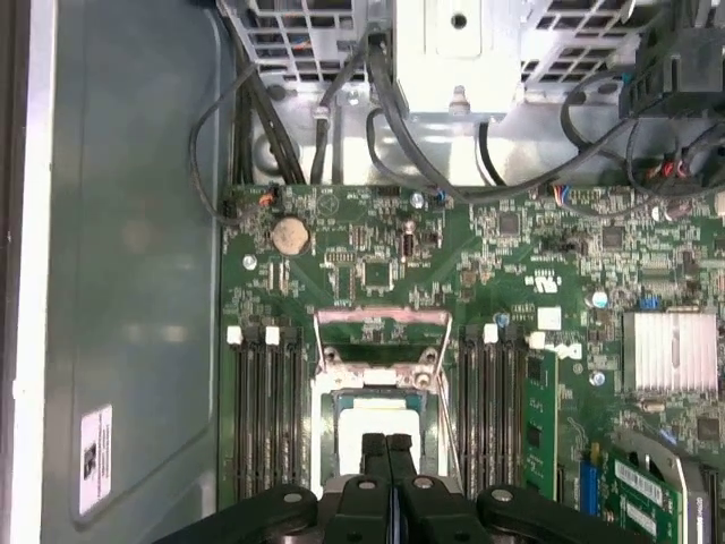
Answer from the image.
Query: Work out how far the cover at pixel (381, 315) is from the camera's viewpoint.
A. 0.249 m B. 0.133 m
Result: A
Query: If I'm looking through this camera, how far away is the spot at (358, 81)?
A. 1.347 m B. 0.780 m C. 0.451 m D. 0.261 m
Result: D
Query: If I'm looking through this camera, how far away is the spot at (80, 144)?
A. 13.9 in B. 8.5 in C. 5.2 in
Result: C
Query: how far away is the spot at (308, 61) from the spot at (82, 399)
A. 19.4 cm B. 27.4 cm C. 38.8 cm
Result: A
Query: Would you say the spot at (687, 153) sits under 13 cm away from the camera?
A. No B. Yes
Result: A
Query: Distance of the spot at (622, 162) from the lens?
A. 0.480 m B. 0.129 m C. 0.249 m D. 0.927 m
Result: C
